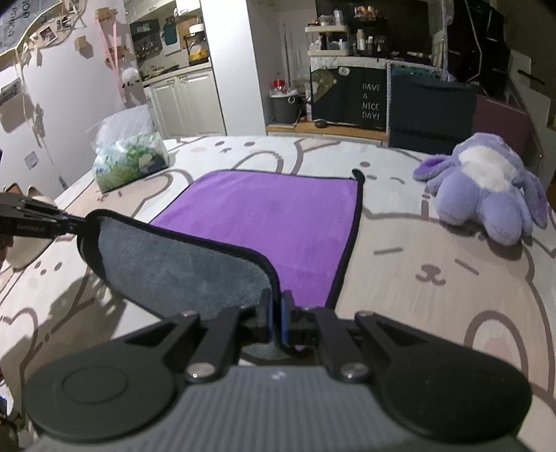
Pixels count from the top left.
distance camera to the spot at x=322, y=40: 61.8 inches
distance camera to the spot at x=260, y=210: 14.1 inches
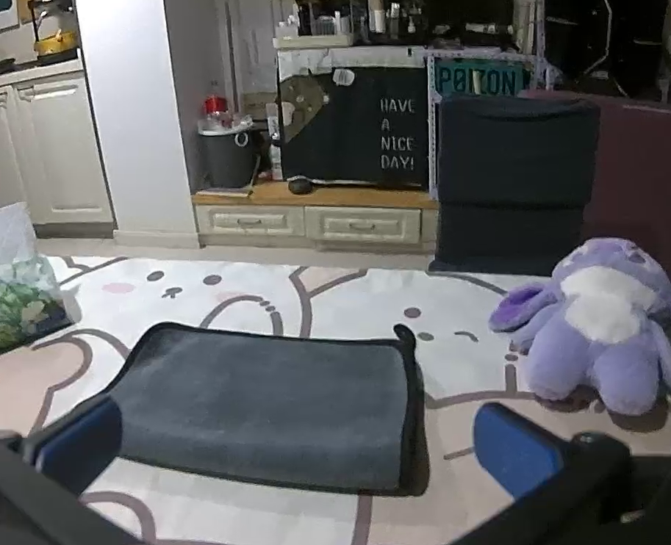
distance camera to the spot at x=230, y=269: 28.8 inches
distance camera to the spot at x=43, y=402: 19.9 inches
